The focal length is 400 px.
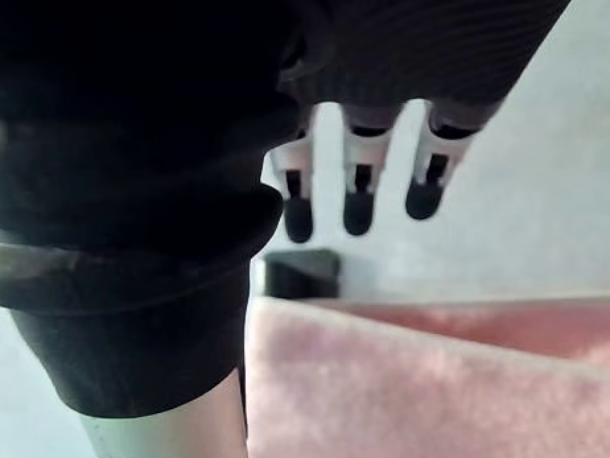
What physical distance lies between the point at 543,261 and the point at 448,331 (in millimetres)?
76

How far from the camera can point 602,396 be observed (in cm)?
21.6

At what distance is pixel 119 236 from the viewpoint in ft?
0.183

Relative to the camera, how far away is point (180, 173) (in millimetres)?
53

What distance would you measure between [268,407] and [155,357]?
220 mm

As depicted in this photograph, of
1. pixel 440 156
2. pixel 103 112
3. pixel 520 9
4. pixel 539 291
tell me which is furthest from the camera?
pixel 539 291

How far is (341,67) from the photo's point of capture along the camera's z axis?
0.254 feet

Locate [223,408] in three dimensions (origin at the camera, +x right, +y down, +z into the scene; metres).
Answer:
(-0.016, 0.036, 0.078)

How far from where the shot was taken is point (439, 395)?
0.780ft

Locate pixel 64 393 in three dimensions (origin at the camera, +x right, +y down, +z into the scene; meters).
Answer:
(-0.042, 0.029, 0.070)

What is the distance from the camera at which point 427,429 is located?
236mm

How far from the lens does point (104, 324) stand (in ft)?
0.204

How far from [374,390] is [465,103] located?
206 millimetres

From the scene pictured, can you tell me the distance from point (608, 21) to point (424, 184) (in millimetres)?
235

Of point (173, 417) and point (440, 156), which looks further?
point (440, 156)

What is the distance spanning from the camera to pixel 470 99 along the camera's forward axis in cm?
9.1

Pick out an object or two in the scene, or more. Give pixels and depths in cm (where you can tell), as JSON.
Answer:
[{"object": "towel", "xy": [493, 454], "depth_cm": 22.2}, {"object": "bar bracket", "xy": [300, 272]}]
